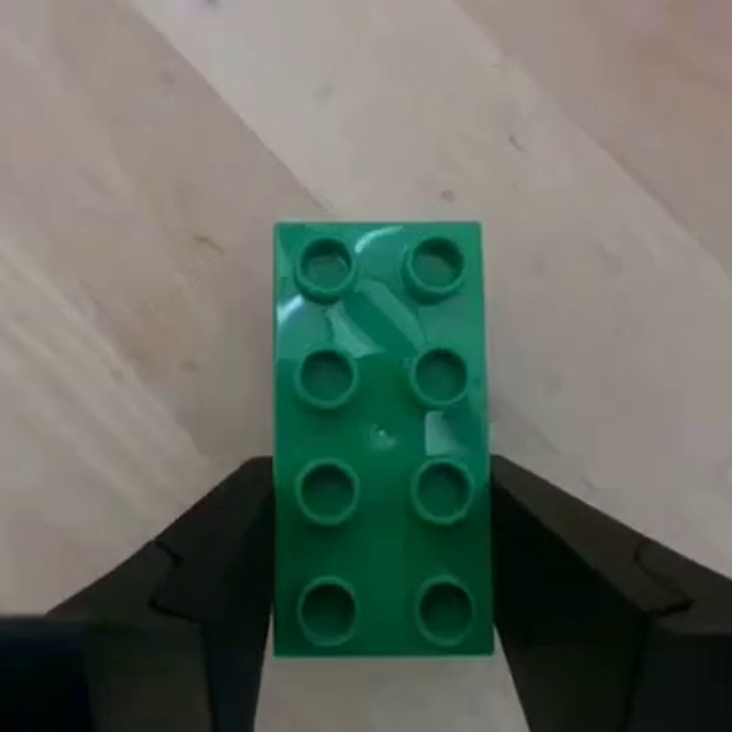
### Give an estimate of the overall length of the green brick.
It's 6.0 centimetres long.

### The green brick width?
About 3.0 centimetres.

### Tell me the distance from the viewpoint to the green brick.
Roughly 9.5 centimetres.

